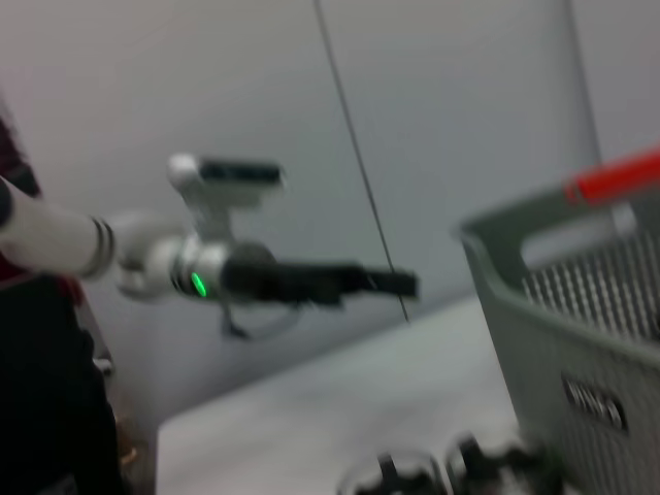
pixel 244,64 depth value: 80.5 cm.
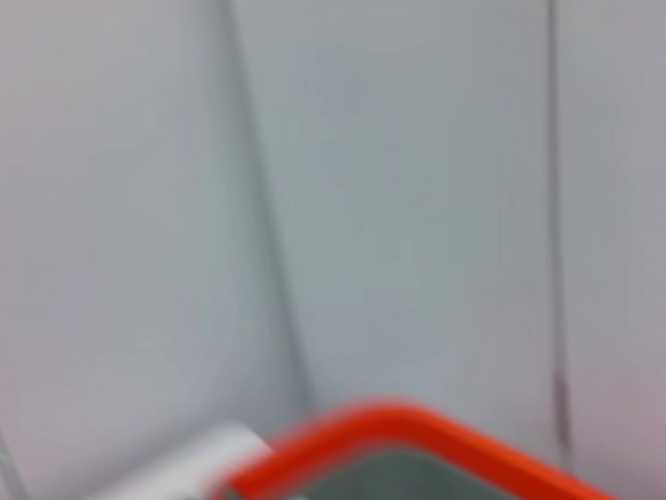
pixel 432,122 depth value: 45.4 cm.
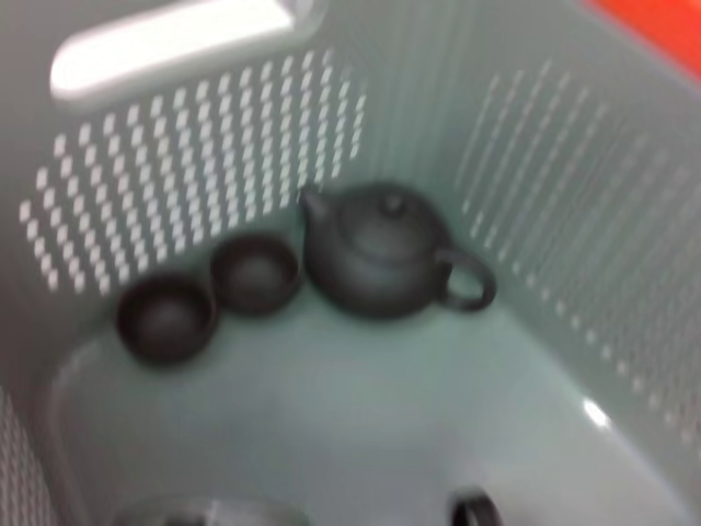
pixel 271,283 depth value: 35.5 cm.
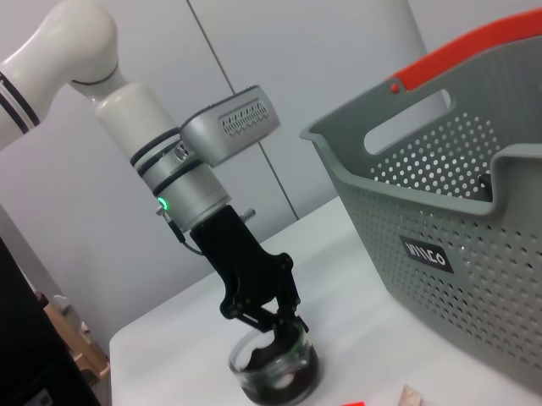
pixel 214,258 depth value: 47.2 cm.
